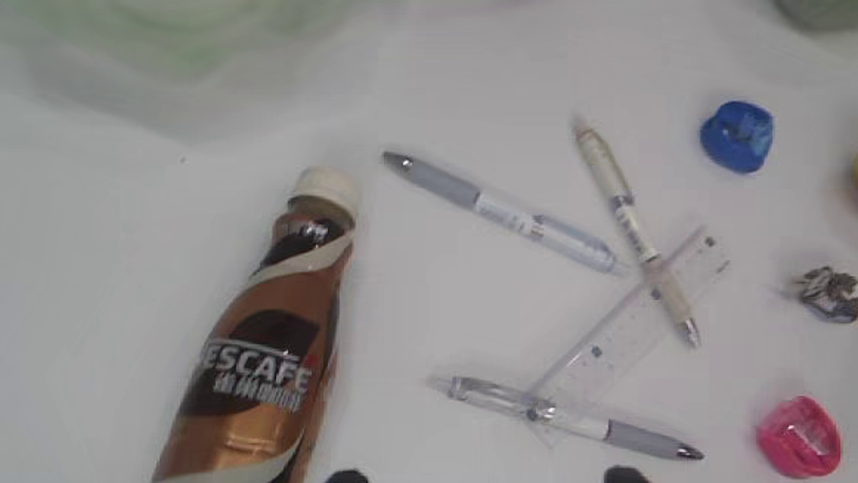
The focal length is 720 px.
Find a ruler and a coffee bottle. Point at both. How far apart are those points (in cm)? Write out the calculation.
Ruler: at (634, 331), depth ≈ 39.0 cm
Coffee bottle: at (259, 392), depth ≈ 29.1 cm
Offset across the image ≈ 17.3 cm
Depth offset = 39.0 − 29.1 = 9.9 cm
Straight-line distance = √(offset across the image² + depth offset²) = √(17.3² + 9.9²) = 19.9 cm
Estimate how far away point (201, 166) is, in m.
0.373
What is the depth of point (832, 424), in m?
0.397
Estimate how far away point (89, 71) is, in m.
0.373
